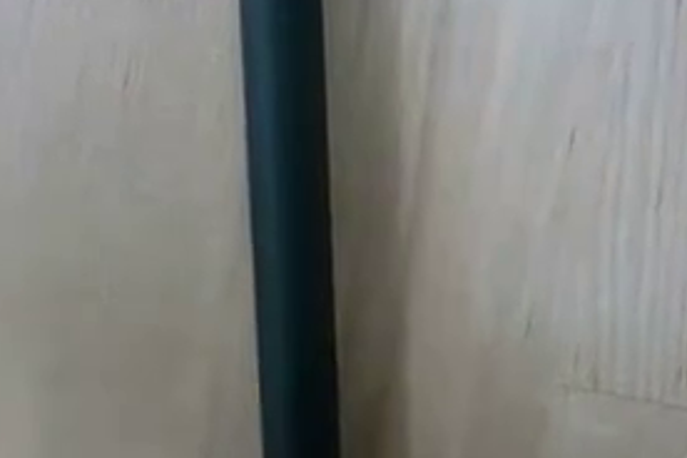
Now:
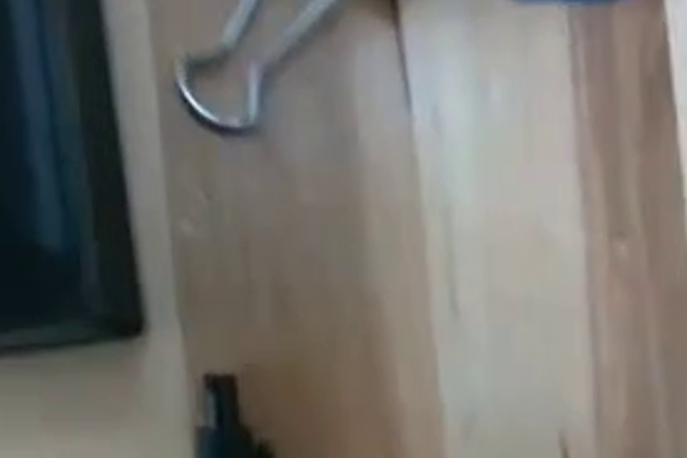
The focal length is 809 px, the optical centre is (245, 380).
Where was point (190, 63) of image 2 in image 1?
out of view
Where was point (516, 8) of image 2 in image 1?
out of view
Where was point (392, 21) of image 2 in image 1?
out of view
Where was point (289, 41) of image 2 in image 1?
out of view
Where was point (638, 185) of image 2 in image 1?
out of view
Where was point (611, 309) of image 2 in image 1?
out of view
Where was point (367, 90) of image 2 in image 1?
out of view
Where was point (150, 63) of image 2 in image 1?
out of view
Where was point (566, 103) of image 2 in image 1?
out of view
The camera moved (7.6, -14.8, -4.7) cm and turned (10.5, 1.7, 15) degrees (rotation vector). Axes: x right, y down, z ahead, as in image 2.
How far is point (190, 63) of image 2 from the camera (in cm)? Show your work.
In image 1: out of view, so can't triangulate
Depth by eye ≈ 13.9 cm
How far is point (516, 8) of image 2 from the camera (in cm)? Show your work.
In image 1: out of view, so can't triangulate
Depth by eye ≈ 13.6 cm
